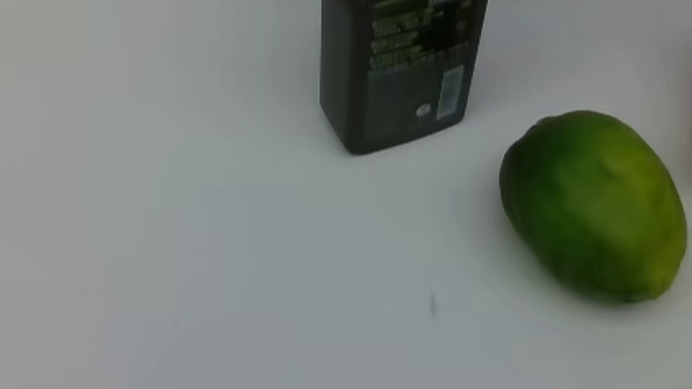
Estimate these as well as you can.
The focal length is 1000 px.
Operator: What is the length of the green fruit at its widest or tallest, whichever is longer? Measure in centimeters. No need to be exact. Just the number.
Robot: 7
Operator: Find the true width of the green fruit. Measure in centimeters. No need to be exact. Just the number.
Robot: 5
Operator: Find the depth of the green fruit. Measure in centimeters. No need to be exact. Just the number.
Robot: 33
